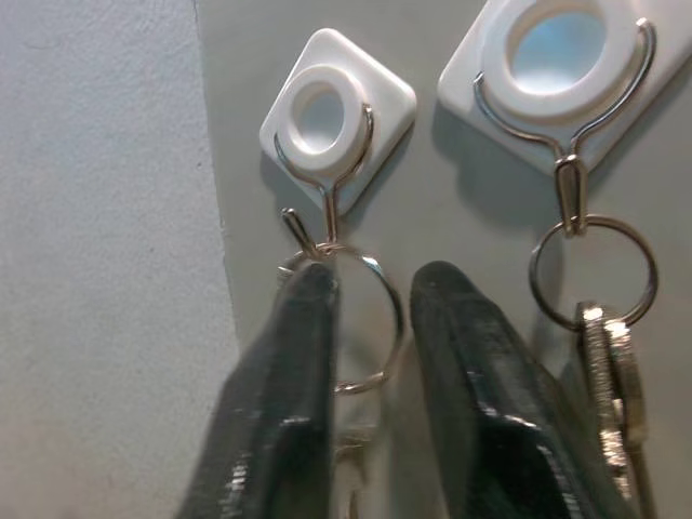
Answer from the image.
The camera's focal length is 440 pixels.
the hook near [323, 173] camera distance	11.8 cm.
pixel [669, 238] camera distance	8.5 cm.
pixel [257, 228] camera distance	15.0 cm.
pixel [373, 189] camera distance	12.3 cm.
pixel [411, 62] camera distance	11.2 cm.
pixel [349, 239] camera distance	12.9 cm.
